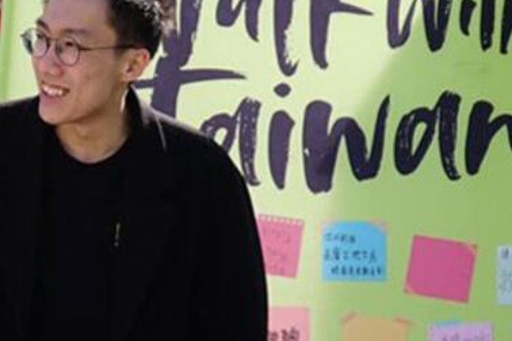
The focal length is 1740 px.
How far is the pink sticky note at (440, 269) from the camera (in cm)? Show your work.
Endpoints: (407, 263), (473, 274)
Physical span ≈ 15.5 cm
Span in the image = sqrt((473 - 407)^2 + (274 - 263)^2) = 67 px
Distance = focal length * physical span / span in the image = 1740 * 15.5 / 67 = 402.5 cm
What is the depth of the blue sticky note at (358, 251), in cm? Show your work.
Endpoints: (320, 251), (387, 251)
Physical span ≈ 15.3 cm
Span in the image = 387 - 320 = 67 px
Distance = focal length * physical span / span in the image = 1740 * 15.3 / 67 = 397.3 cm
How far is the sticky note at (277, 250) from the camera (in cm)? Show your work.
Endpoints: (280, 217), (280, 276)
Physical span ≈ 13.9 cm
Span in the image = 276 - 217 = 59 px
Distance = focal length * physical span / span in the image = 1740 * 13.9 / 59 = 409.9 cm
